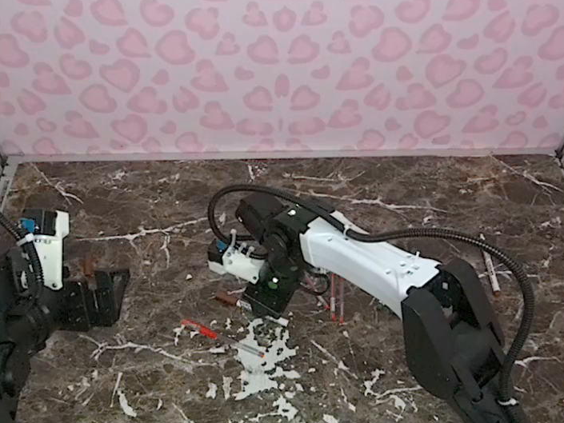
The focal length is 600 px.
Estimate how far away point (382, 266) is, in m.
0.669
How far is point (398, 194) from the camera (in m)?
1.169
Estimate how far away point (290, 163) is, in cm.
122.0
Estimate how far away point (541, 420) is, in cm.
88.5
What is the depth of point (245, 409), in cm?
89.8
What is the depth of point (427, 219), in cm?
112.3
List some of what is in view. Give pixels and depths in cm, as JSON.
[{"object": "red pen lying alone", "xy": [187, 322], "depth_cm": 98.5}]
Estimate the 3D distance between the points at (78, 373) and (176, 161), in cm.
47.1
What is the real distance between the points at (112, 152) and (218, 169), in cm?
23.4
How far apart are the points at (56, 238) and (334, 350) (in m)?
0.487
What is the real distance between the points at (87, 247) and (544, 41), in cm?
90.6
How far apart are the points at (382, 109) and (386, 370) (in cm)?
51.7
